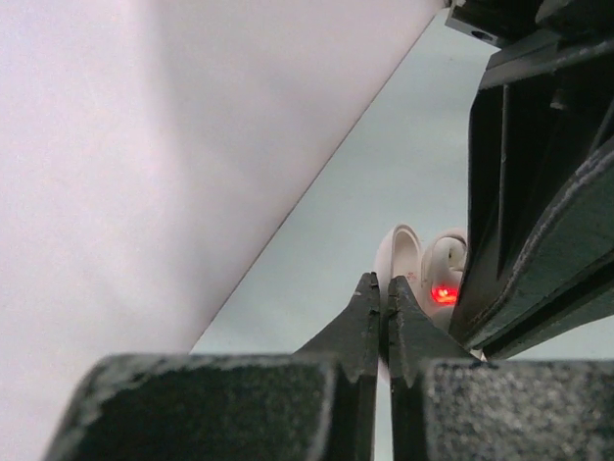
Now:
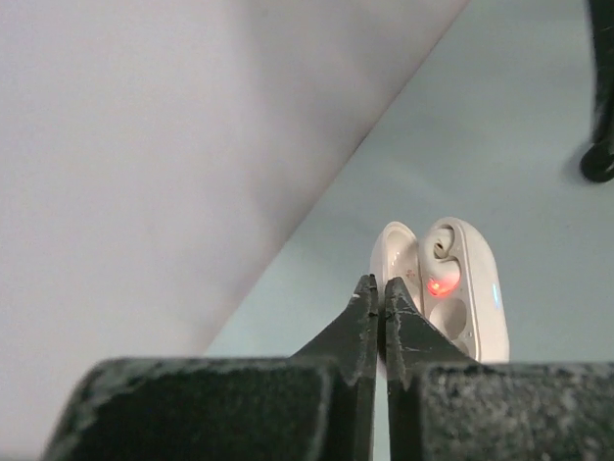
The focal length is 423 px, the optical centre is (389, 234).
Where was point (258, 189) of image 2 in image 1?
[177, 272]
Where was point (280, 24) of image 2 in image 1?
[203, 107]
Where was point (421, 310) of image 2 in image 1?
moved
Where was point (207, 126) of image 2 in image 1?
[121, 210]
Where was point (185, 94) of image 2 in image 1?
[97, 180]
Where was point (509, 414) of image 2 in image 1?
on the gripper
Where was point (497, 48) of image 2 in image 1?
[414, 131]
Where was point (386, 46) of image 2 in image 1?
[309, 126]
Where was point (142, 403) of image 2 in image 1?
on the gripper
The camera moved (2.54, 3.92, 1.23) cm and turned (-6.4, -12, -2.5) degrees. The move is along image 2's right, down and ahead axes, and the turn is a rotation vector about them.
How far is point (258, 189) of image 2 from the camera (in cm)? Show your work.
Match in image 1: (177, 272)
Lens distortion: small
Corrected for the turn = (177, 272) rotated by (6.4, 12, 2.5) degrees = (279, 217)
Shift in y = 217 − 189 = 28 px
Pixels from centre = 217 − 234 = -17 px
Depth = (focal length × move down − pixels from centre × move ahead) / shift = (423 × 3.92 − (-17) × 1.23) / 28 = (1658.16 − (-20.91)) / 28 = 1679.07 / 28 = 60.0 cm
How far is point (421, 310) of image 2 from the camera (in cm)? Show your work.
Match in image 1: it moved, so can't triangulate
Estimated depth ≈ 15.3 cm
